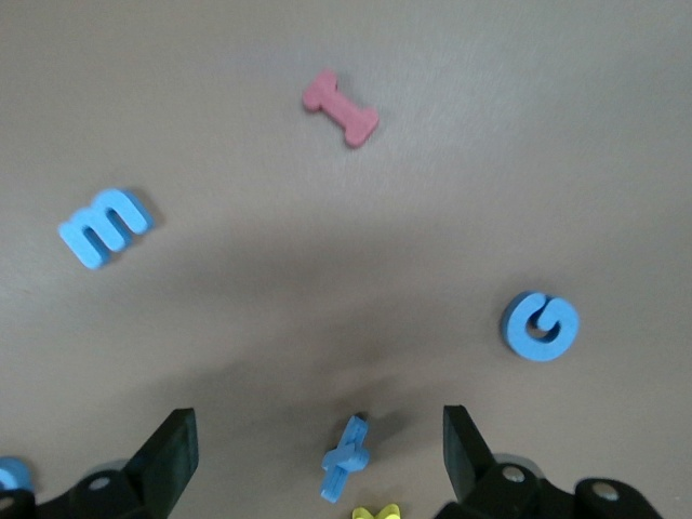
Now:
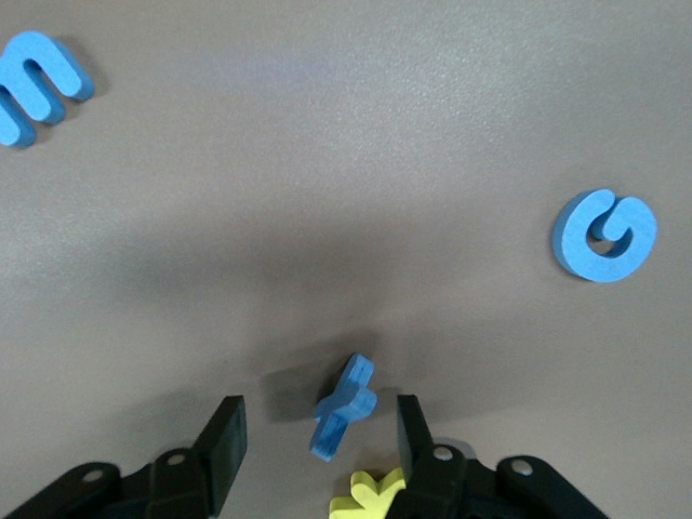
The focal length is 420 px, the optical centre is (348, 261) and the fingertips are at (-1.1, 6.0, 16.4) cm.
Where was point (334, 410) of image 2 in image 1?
[337, 463]
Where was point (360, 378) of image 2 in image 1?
[357, 437]
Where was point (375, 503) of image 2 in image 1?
out of view
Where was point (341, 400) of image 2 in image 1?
[343, 454]
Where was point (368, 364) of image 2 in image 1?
[363, 426]
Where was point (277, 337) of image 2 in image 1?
[293, 404]
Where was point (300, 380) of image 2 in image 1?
[311, 436]
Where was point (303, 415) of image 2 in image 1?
[314, 465]
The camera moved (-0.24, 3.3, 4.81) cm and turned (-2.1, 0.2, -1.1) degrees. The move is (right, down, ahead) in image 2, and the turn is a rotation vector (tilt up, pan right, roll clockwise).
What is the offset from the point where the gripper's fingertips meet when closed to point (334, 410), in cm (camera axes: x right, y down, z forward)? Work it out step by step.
Match in image 1: (337, 463)
Lens distortion: small
With the camera's turn undone = (337, 463) rotated by (2.1, -0.2, 1.1) degrees = (332, 444)
Disparity in y = 444 − 410 = 34 px
Pixels from centre = 444 − 261 = 183 px
Depth = (focal length × move down − pixels from centre × move ahead) ÷ disparity = (420 × 3.3 − 183 × 4.81) ÷ 34 = (1386 − 880.23) ÷ 34 = 505.77 ÷ 34 = 14.9 cm
Right of the camera = (x − centre x) × depth ÷ focal length = (334 − 348) × 14.9 ÷ 420 = -0.5 cm
Down from the camera = (y − centre y) × depth ÷ focal length = (410 − 261) × 14.9 ÷ 420 = 5.3 cm
Offset = (right, down, depth) − fingertips = (-0.5, 5.3, 14.9) − (-1.1, 6.0, 16.4) = (0.6, -0.7, -1.5) cm
Is that point where the fingertips would close? yes
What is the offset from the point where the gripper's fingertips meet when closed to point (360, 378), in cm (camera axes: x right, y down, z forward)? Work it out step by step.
Match in image 1: (357, 437)
Lens distortion: small
With the camera's turn undone = (357, 437) rotated by (2.1, -0.2, 1.1) degrees = (352, 419)
Disparity in y = 419 − 378 = 41 px
Pixels from centre = 419 − 261 = 158 px
Depth = (focal length × move down − pixels from centre × move ahead) ÷ disparity = (420 × 3.3 − 158 × 4.81) ÷ 41 = (1386 − 759.98) ÷ 41 = 626.02 ÷ 41 = 15.3 cm
Right of the camera = (x − centre x) × depth ÷ focal length = (360 − 348) × 15.3 ÷ 420 = 0.4 cm
Down from the camera = (y − centre y) × depth ÷ focal length = (378 − 261) × 15.3 ÷ 420 = 4.3 cm
Offset = (right, down, depth) − fingertips = (0.4, 4.3, 15.3) − (-1.1, 6.0, 16.4) = (1.5, -1.7, -1.1) cm
Is that point where the fingertips would close? maybe
